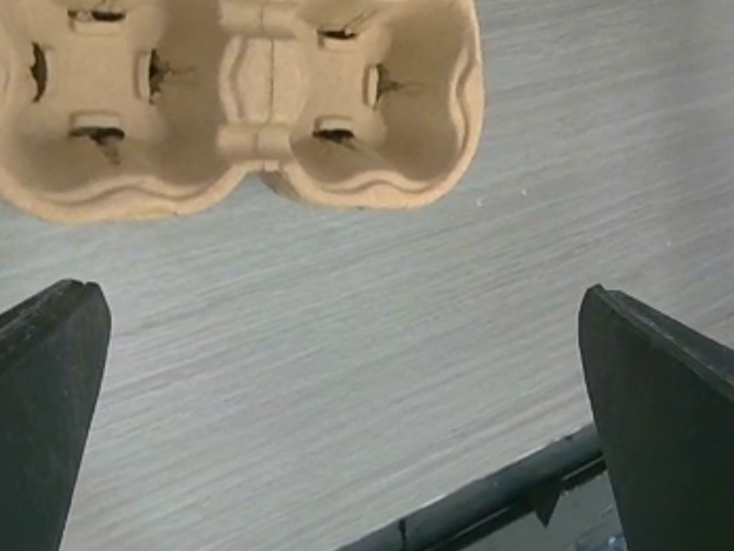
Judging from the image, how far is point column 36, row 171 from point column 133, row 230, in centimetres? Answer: Looks like 8.7 centimetres.
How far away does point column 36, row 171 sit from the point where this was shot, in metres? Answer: About 0.283 metres.
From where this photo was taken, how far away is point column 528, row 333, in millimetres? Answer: The depth is 517 millimetres.
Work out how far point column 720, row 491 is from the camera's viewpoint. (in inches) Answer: 3.8 inches.
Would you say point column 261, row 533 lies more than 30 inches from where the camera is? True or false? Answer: false
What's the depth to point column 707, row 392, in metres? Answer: Roughly 0.098 metres.
